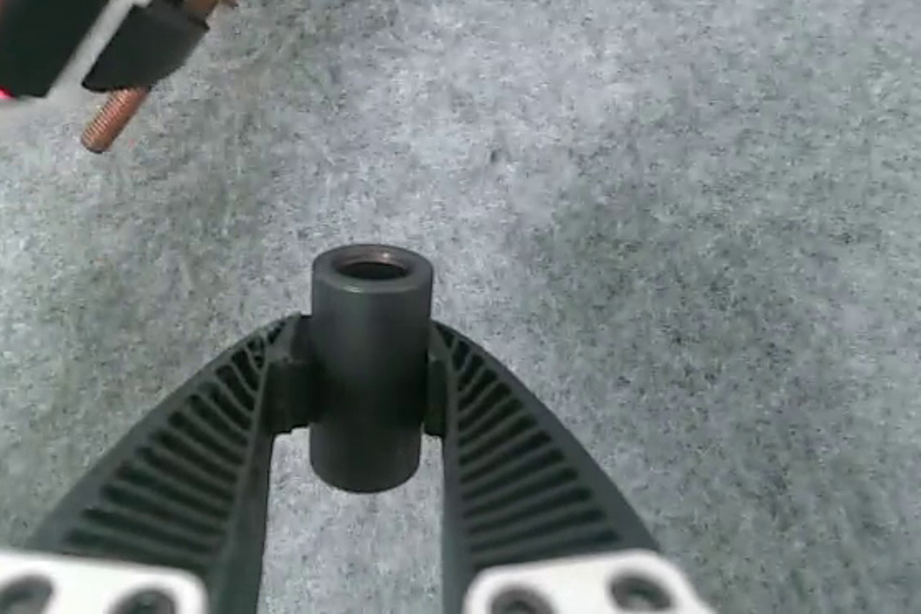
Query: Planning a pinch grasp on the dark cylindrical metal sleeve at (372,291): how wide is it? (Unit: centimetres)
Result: 2 centimetres
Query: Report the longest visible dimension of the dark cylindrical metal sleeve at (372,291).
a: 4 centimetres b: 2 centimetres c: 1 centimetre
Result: a: 4 centimetres
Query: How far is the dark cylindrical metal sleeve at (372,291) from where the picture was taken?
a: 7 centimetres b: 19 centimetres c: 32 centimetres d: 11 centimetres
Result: d: 11 centimetres
